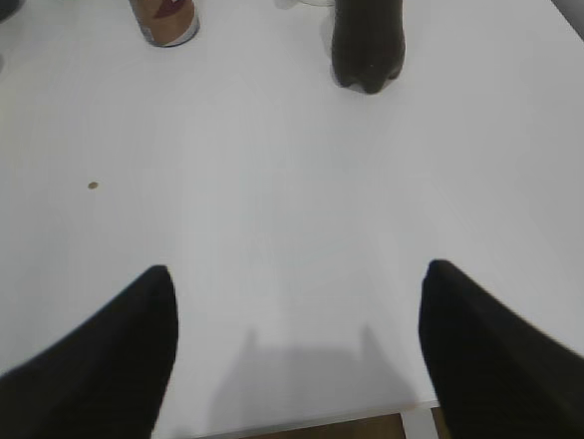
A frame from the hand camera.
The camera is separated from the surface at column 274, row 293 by 282 mm.
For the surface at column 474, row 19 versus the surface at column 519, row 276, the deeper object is the surface at column 474, row 19.
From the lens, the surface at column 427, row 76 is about 380 mm away.
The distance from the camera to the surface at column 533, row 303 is 267 mm.
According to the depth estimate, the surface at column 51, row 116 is 391 mm from the camera.
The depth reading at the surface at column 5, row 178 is 355 mm.
